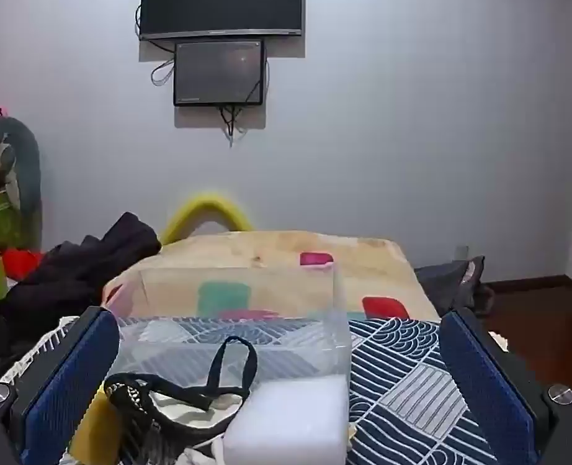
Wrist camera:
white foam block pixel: (291, 424)
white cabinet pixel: White cabinet not visible
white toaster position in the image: Not found
